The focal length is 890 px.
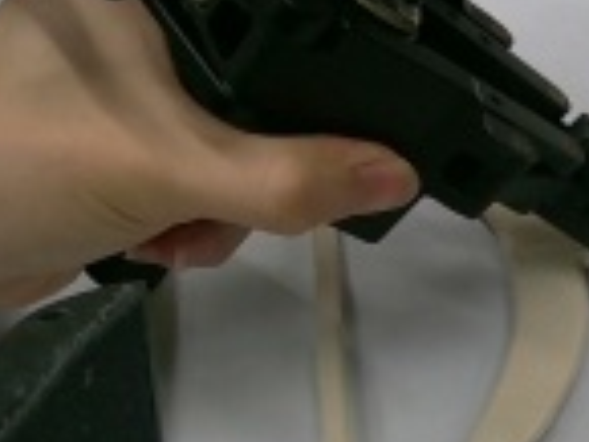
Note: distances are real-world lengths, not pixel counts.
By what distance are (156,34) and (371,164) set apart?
0.051 metres

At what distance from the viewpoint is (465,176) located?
19.3 centimetres

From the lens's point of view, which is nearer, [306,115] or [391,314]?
[306,115]

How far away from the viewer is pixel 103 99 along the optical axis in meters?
0.191

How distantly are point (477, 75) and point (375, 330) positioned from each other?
0.234 ft

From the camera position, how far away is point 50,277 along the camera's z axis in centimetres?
21.8

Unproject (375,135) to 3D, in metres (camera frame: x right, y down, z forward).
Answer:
(0.017, -0.018, 0.184)

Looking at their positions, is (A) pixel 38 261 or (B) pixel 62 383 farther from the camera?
(A) pixel 38 261

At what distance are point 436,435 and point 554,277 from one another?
5.2 cm

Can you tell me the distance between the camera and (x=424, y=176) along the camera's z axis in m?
0.189

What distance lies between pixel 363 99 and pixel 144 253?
0.228 feet

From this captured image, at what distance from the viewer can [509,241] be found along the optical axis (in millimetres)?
236

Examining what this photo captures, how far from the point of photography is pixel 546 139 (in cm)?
19.4

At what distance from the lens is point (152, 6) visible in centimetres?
18.6

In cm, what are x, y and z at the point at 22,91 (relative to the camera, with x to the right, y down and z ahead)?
(-5.6, -2.7, 19.9)

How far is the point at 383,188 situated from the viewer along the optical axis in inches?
7.20

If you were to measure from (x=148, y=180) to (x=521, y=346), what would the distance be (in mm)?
95

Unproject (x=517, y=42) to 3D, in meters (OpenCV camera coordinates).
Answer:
(0.080, -0.064, 0.309)

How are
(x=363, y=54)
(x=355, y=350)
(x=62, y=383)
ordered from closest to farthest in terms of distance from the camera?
(x=62, y=383) < (x=363, y=54) < (x=355, y=350)

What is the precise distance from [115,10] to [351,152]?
2.23 inches

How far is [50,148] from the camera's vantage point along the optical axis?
19.4cm

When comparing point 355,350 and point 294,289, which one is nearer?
point 355,350

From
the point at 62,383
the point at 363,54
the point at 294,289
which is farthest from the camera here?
the point at 294,289
